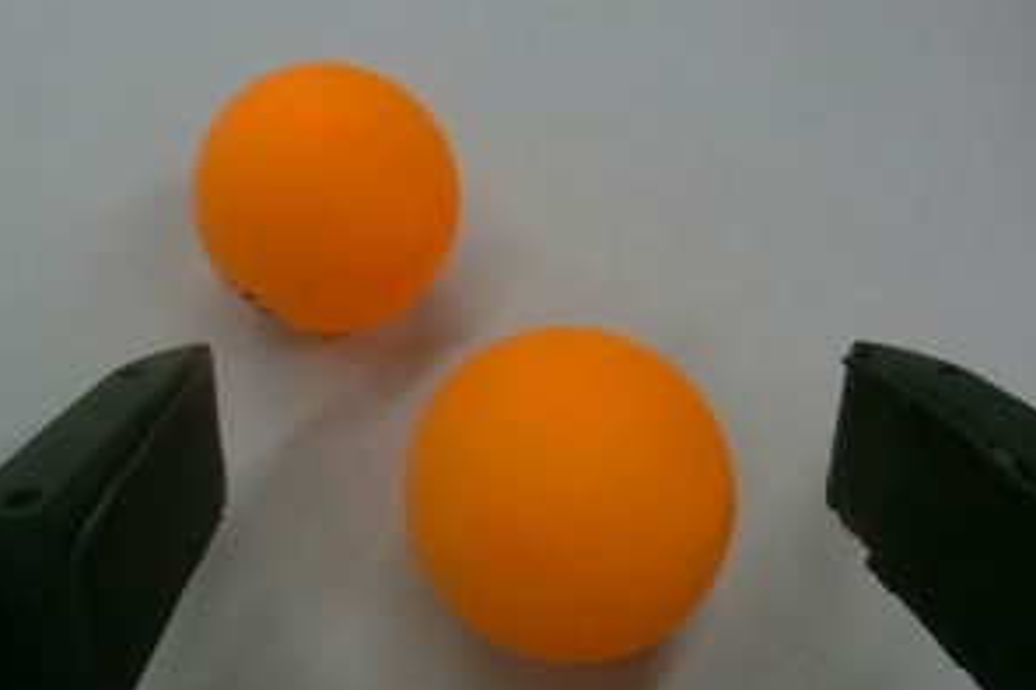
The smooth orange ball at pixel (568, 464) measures 37 millimetres across.
